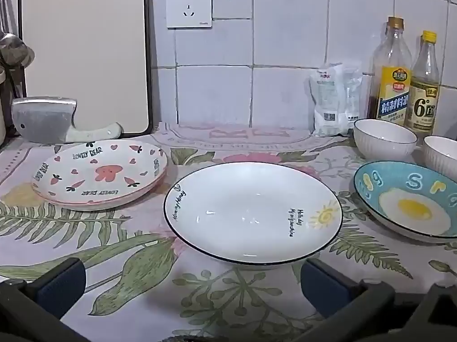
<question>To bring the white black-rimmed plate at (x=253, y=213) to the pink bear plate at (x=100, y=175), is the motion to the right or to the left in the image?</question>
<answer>left</answer>
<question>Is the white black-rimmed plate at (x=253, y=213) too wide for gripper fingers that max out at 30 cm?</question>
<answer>no</answer>
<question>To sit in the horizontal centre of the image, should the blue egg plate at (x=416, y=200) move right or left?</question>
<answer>left</answer>
